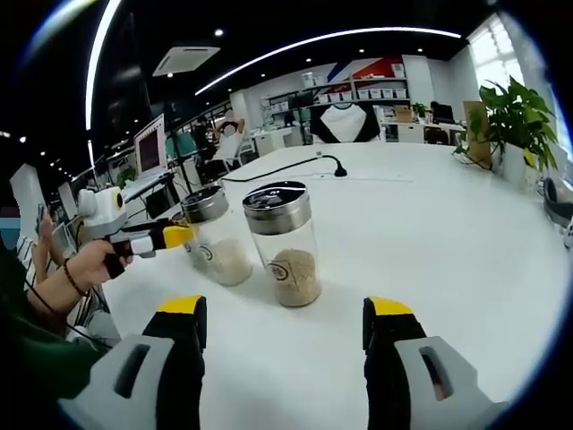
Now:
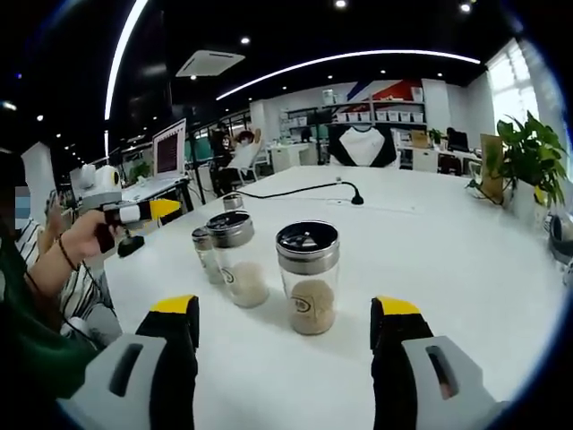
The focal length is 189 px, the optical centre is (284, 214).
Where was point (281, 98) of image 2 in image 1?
[261, 86]
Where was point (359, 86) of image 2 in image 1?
[339, 66]
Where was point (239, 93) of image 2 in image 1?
[218, 85]
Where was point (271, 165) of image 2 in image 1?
[257, 152]
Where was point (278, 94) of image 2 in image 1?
[258, 82]
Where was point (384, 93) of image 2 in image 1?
[364, 72]
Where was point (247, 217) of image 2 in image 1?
[218, 188]
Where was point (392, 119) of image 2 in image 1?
[375, 97]
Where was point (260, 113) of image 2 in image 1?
[241, 103]
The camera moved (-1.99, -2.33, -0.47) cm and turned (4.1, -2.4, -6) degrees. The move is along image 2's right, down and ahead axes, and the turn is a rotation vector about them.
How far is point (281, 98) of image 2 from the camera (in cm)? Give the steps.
In image 1: (261, 86)
Lens distortion: too large to triangulate
Depth by eye ≈ 520.5 cm
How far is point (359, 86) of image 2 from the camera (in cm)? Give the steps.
In image 1: (339, 66)
Lens distortion: too large to triangulate
Depth by eye ≈ 399.6 cm
